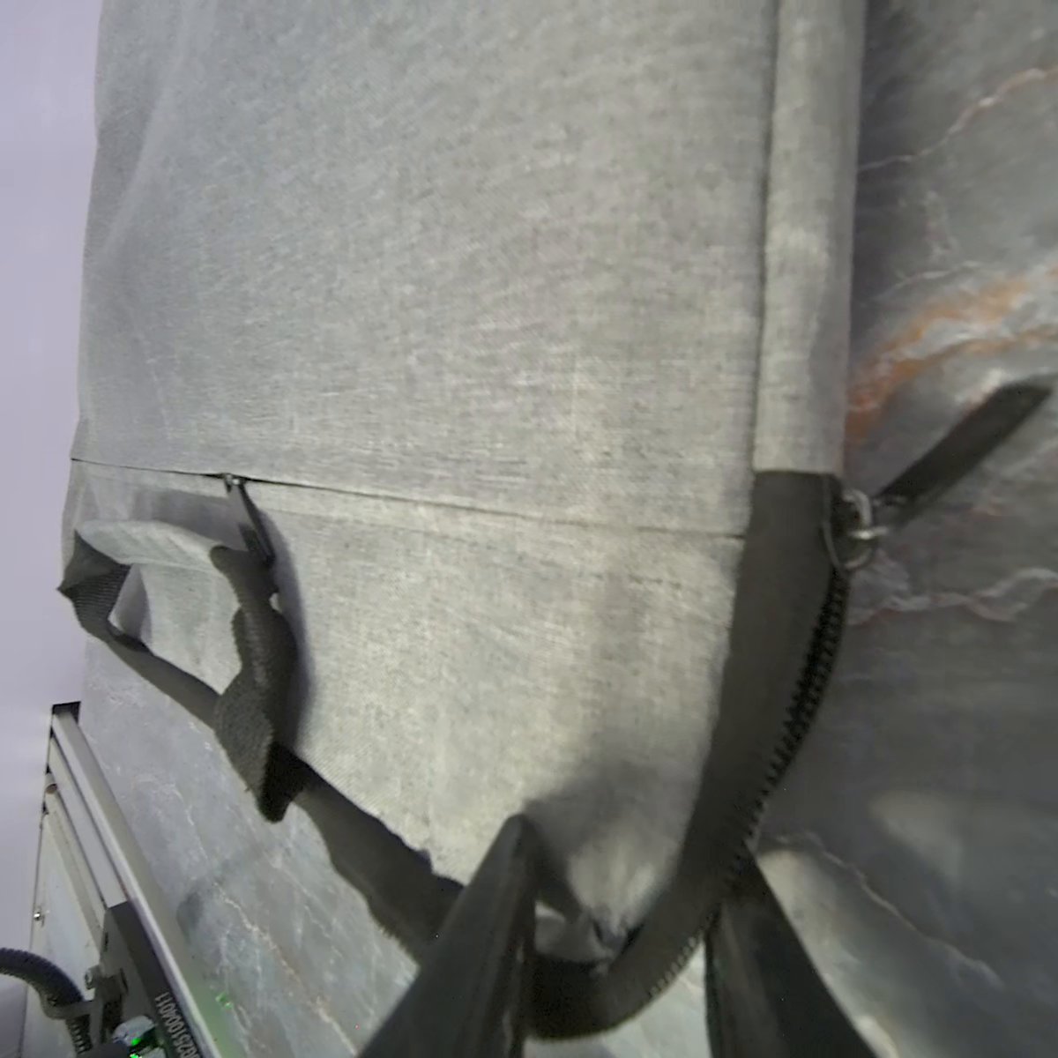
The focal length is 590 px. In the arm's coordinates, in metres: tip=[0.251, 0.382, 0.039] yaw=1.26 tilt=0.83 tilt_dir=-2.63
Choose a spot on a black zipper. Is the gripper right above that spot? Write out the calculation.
Black zipper: pixel (806, 698)
Spot straight below the gripper: (620, 853)
Error right in the picture ≈ 0.026 m
Error up in the picture ≈ 0.024 m
Picture right, in the arm's axes = (cos(yaw), sin(yaw)) = (cos(1.26), sin(1.26)) = (0.306, 0.952)
Picture up, in the arm's axes = (-sin(yaw), cos(yaw)) = (-0.952, 0.306)
Move = error right · picture right + error up · picture up = 0.026 · (0.306, 0.952) + 0.024 · (-0.952, 0.306) = (-0.015, 0.032) m
Goal = tip + move = (0.251, 0.382) + (-0.015, 0.032) = (0.236, 0.414) m
Distance to move = √((-0.015)² + 0.032²) = 0.035 m
Lined up (within 0.02 m)? 0.035 ≥ 0.02, so no
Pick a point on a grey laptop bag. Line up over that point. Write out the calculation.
Grey laptop bag: pixel (449, 368)
Spot straight below the gripper: (620, 853)
Error right in the picture ≈ -0.024 m
Error up in the picture ≈ 0.075 m
Picture right, in the arm's axes = (cos(yaw), sin(yaw)) = (cos(1.26), sin(1.26)) = (0.306, 0.952)
Picture up, in the arm's axes = (-sin(yaw), cos(yaw)) = (-0.952, 0.306)
Move = error right · picture right + error up · picture up = -0.024 · (0.306, 0.952) + 0.075 · (-0.952, 0.306) = (-0.079, 0.000) m
Goal = tip + move = (0.251, 0.382) + (-0.079, 0.000) = (0.172, 0.382) m
Distance to move = √((-0.079)² + 0.000²) = 0.079 m
Lined up before moving (within 0.02 m)? 0.079 ≥ 0.02, so no
